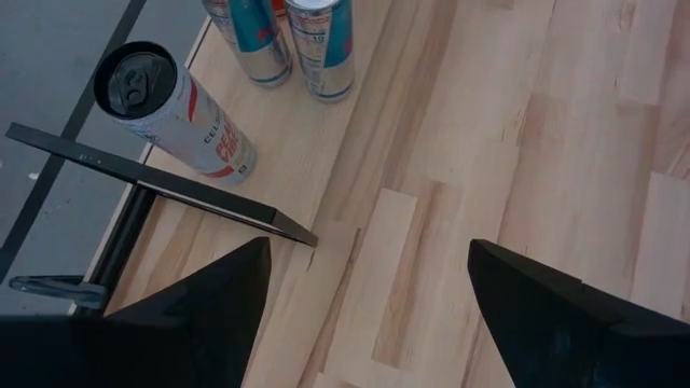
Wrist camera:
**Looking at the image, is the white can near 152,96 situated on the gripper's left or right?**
Left.

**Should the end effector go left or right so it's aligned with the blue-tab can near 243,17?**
Left.

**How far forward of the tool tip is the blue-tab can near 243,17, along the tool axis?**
21.5cm.

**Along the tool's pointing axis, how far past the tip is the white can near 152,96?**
12.5cm.

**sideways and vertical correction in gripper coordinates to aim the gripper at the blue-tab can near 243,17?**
Left 9.5cm; up 9.6cm.

